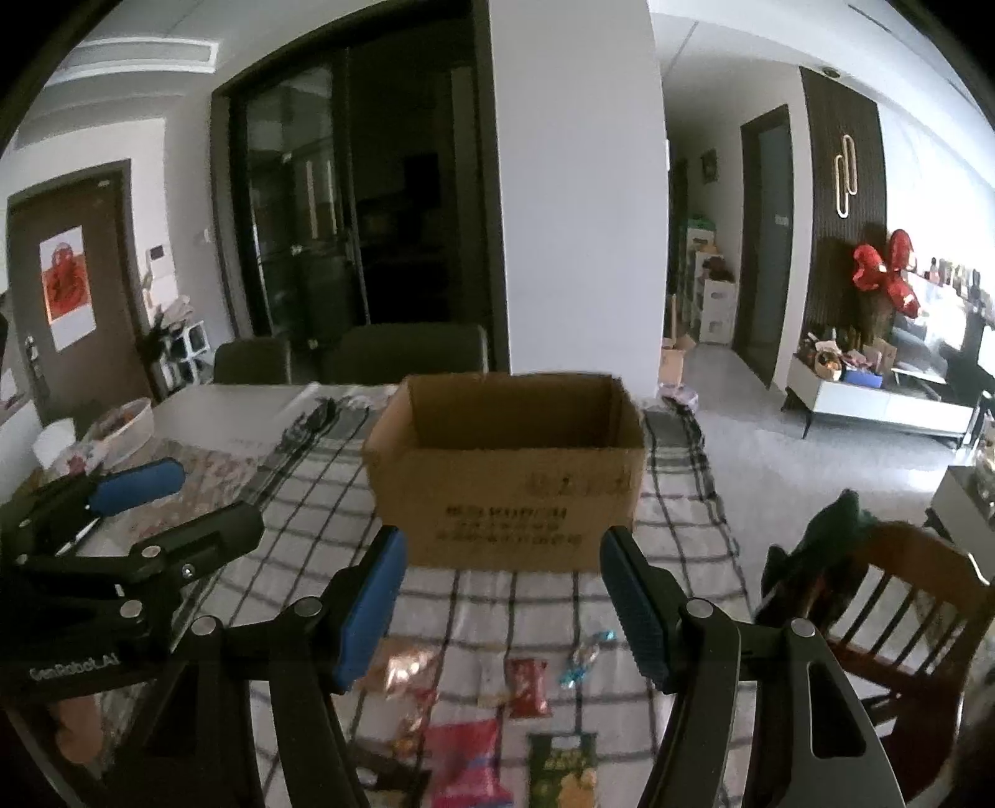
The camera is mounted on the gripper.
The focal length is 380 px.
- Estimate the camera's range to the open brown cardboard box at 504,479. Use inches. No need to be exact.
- Roughly 12 inches from the viewpoint.
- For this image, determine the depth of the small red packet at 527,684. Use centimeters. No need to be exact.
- I'd estimate 24 centimeters.
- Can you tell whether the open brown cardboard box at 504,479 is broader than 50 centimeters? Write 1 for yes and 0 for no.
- 0
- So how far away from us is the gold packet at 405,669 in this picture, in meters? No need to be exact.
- Approximately 0.25 meters.
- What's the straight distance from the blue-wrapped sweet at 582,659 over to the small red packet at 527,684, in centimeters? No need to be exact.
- Just about 5 centimeters.
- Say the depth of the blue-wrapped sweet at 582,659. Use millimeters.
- About 270 millimeters.
